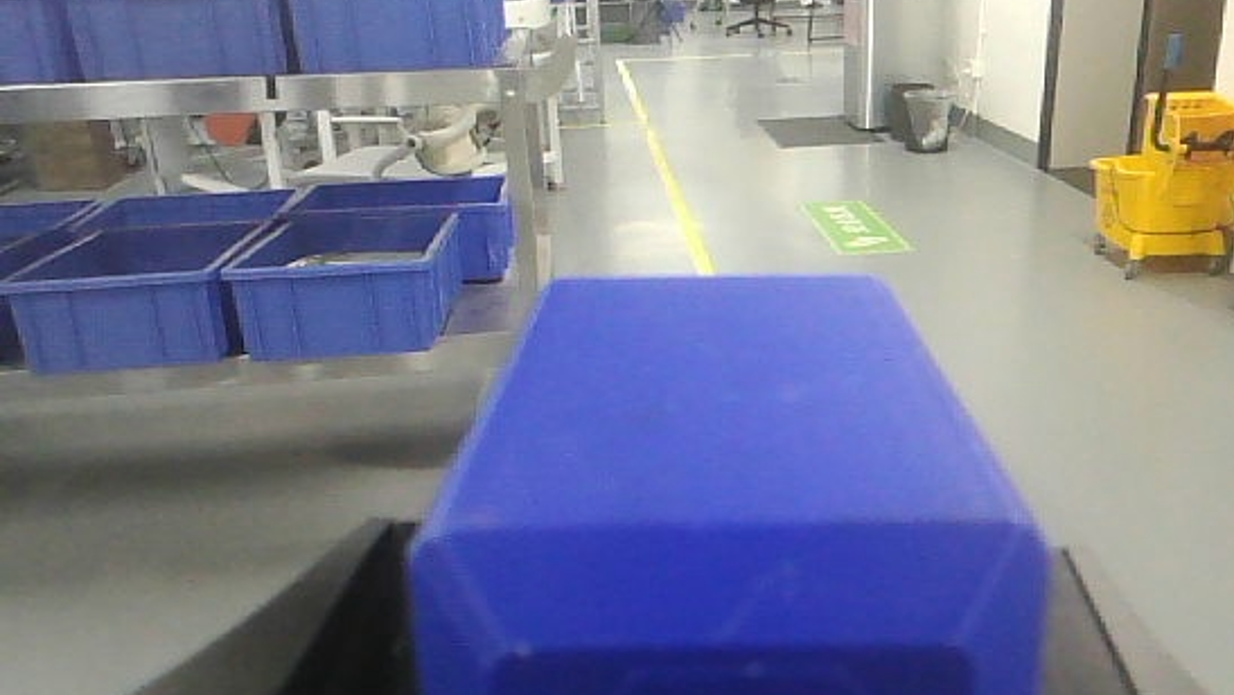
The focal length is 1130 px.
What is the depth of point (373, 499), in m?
2.250
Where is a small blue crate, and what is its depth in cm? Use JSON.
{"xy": [303, 310], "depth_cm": 192.8}
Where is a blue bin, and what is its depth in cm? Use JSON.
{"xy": [729, 562], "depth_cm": 7.6}
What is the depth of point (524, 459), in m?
0.087
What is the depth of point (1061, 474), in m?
2.299
